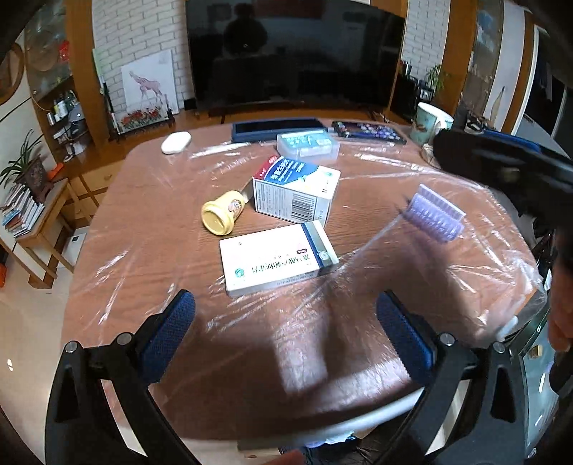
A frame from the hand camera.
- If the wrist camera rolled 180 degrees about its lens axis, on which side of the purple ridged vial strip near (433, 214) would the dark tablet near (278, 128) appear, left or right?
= right
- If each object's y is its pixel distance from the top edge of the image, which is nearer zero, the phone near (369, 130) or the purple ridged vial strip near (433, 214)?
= the phone
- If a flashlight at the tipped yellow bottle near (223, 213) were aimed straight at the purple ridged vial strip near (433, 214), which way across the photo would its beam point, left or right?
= right
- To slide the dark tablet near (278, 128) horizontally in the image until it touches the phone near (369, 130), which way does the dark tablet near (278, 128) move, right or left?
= right
